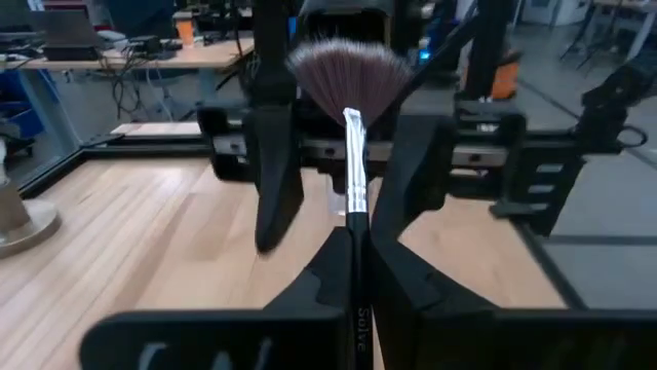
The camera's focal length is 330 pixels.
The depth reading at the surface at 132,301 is 35.1 cm.
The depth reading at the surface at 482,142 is 17.3 cm.
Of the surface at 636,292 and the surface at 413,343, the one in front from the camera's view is the surface at 413,343.
